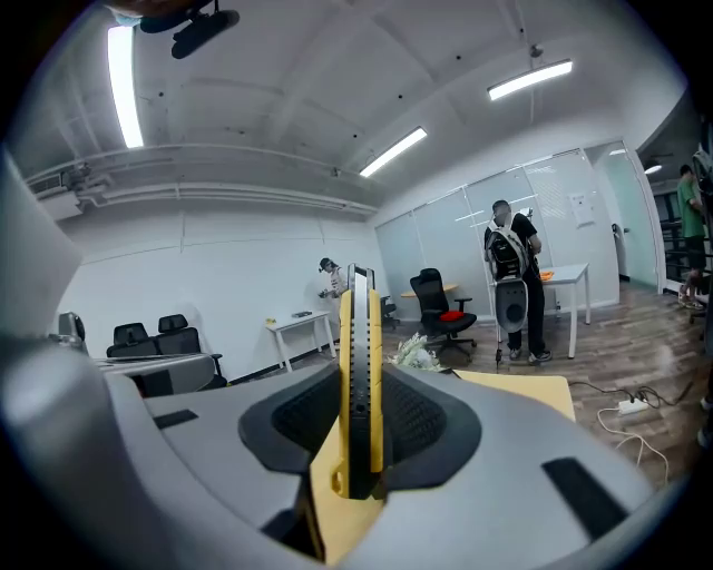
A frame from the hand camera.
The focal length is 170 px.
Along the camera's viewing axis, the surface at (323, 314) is 7.8 feet out.
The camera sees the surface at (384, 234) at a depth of 12.2 feet.
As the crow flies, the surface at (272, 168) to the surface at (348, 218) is 6.1 feet.
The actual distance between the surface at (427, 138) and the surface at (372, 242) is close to 8.3 feet.
